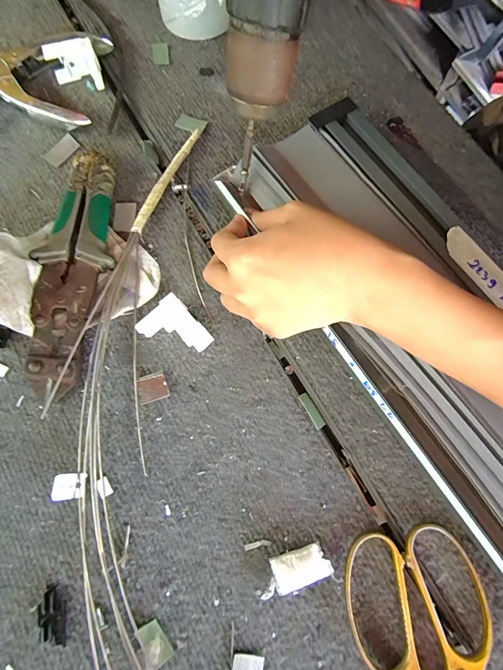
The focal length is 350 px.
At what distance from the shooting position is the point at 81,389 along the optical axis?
0.860 feet

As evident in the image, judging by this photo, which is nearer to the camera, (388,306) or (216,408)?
(388,306)

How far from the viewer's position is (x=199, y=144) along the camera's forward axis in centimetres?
31.9

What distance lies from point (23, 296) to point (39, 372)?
0.182ft

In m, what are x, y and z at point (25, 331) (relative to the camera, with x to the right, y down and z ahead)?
(-0.163, -0.002, 0.255)

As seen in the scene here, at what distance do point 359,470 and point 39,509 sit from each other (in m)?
0.223

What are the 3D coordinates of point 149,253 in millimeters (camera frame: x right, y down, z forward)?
(-83, -67, 288)

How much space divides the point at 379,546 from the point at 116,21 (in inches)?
20.72

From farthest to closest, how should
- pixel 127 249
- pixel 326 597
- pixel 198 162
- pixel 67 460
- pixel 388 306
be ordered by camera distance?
pixel 198 162, pixel 127 249, pixel 67 460, pixel 326 597, pixel 388 306

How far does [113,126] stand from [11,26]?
180 mm

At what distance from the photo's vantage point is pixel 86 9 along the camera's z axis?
1.179 ft

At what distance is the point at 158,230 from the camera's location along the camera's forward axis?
295 mm

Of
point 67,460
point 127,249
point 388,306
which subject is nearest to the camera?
point 388,306

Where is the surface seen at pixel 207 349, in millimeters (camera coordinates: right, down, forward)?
(-34, 11, 268)

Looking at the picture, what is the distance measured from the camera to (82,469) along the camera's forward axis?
9.69 inches

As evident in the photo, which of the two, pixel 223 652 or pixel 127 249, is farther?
pixel 127 249

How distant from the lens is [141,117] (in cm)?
32.8

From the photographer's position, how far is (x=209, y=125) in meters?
0.324

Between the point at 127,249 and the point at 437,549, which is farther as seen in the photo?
the point at 127,249

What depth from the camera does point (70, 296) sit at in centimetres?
26.3

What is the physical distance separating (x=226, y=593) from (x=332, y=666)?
0.250ft

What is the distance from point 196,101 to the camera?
1.096 ft

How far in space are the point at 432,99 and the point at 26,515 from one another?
0.485m
